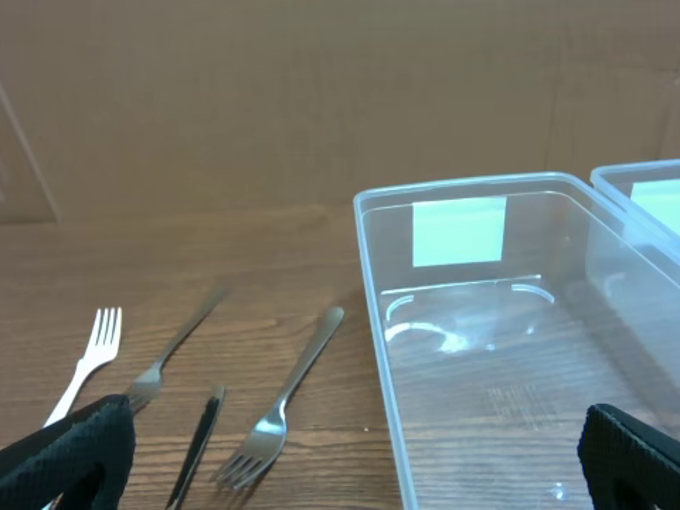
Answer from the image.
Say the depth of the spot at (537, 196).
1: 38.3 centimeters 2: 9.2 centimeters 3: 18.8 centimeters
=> 1
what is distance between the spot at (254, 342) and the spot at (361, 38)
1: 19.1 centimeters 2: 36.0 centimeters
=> 2
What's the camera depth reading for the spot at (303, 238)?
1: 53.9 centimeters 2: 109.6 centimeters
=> 1
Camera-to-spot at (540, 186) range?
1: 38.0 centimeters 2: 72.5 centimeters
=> 1
